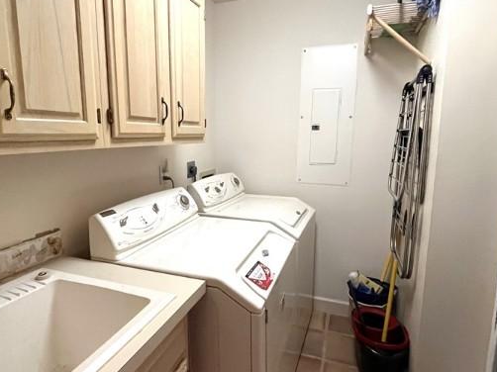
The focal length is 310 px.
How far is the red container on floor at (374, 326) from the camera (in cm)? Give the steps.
Opposite edges: (351, 324), (408, 334)
Real span ≈ 34.9 cm
Apparent span = √((408 − 351)² + (334 − 324)²) = 58 px
Distance from the camera = focal length × real span ÷ apparent span = 310 × 34.9 ÷ 58 = 186.5 cm
